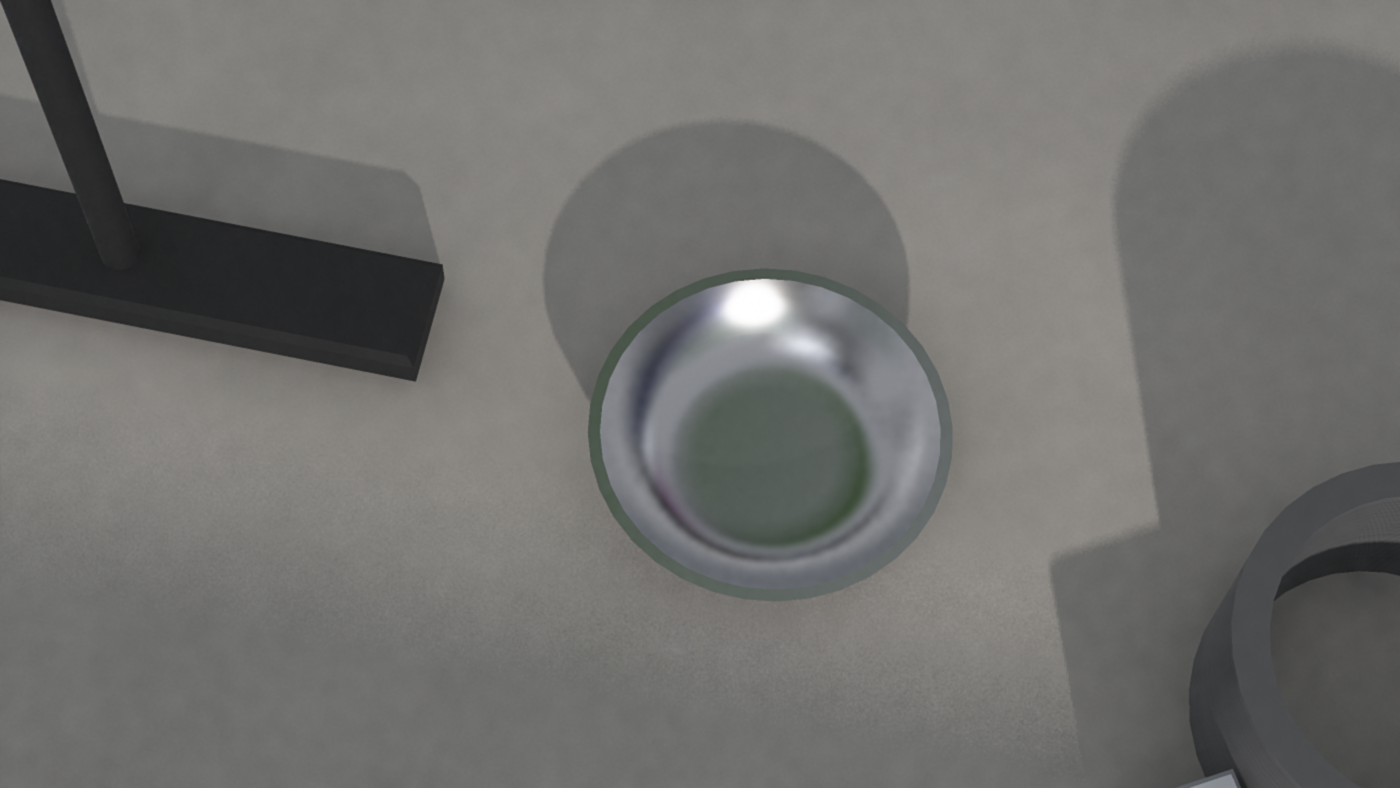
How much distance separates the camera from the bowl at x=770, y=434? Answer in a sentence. Along the camera's viewing axis, the bowl at x=770, y=434 is 63.8 cm out.
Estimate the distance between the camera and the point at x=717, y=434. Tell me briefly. The point at x=717, y=434 sits 63.8 cm from the camera.
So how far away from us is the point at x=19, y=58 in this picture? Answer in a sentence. By my estimate, the point at x=19, y=58 is 68.4 cm from the camera.
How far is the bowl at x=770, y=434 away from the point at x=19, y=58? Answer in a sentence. From the bowl at x=770, y=434 to the point at x=19, y=58 it is 22.8 cm.
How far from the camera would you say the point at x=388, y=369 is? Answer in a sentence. The point at x=388, y=369 has a depth from the camera of 64.1 cm.
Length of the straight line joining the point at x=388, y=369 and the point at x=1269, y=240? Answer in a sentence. The vector from the point at x=388, y=369 to the point at x=1269, y=240 has a length of 23.2 cm.
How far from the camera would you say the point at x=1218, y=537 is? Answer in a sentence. The point at x=1218, y=537 lies at roughly 63.4 cm from the camera.
